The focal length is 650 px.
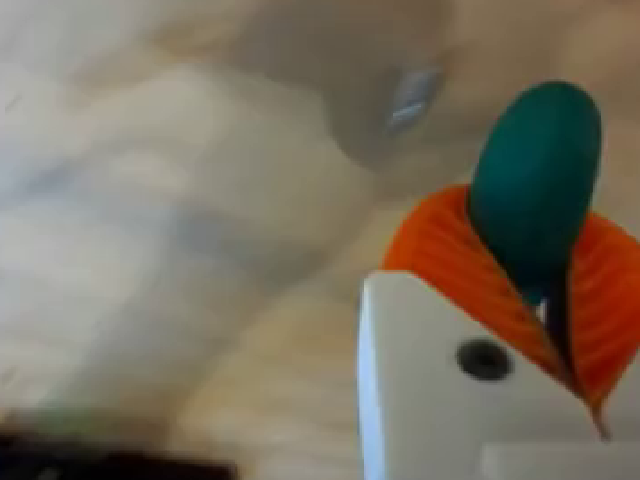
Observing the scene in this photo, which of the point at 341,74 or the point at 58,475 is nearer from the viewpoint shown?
the point at 341,74

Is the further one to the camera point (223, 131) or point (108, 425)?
point (108, 425)

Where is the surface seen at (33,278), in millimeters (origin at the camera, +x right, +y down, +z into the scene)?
(-112, 15, 261)

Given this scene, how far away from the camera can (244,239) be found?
0.869 ft

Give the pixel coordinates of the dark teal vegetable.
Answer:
(535, 174)

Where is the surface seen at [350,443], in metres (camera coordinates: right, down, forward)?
(0.018, 0.116, 0.377)

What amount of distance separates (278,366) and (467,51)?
177mm

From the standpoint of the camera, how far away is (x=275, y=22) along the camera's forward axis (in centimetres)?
20.7

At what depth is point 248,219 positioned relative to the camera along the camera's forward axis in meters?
0.258

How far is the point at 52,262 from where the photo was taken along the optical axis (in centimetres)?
25.7

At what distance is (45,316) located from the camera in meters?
0.275

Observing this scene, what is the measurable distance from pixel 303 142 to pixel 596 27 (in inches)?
4.37

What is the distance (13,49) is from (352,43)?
105 millimetres

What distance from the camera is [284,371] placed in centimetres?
32.5

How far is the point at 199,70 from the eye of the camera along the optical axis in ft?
0.701

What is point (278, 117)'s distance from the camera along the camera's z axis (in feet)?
0.755

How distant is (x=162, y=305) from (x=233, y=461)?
133 millimetres
